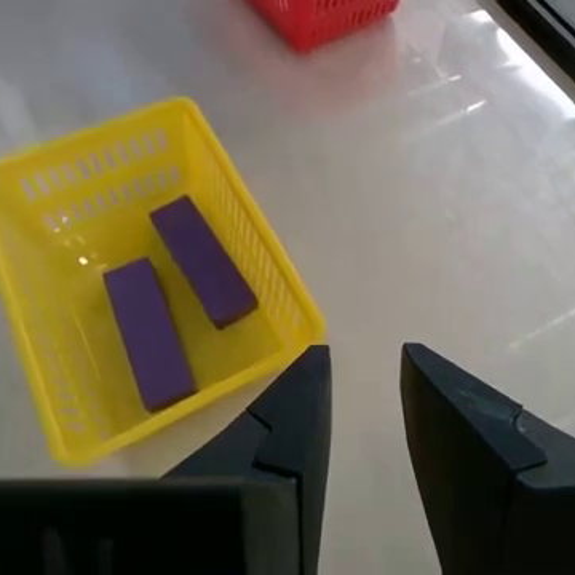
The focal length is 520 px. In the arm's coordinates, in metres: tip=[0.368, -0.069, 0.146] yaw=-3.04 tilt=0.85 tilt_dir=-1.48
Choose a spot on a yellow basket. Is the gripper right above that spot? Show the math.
Yellow basket: pixel (66, 198)
Going straight down, the gripper lands at: (344, 479)
Error right in the image ≈ -0.145 m
Error up in the image ≈ 0.130 m
Image right, in the arm's axes = (cos(yaw), sin(yaw)) = (cos(-3.04), sin(-3.04)) = (-0.995, -0.101)
Image up, in the arm's axes = (-sin(yaw), cos(yaw)) = (0.101, -0.995)
Move = error right × image right + error up × image up = -0.145 × (-0.995, -0.101) + 0.130 × (0.101, -0.995) = (0.157, -0.115) m
New position = tip + move = (0.368, -0.069) + (0.157, -0.115) = (0.525, -0.184) m
Length of the move = √(0.157² + (-0.115)²) = 0.195 m
Lined up (within 0.02 m)? 0.195 ≥ 0.02, so no
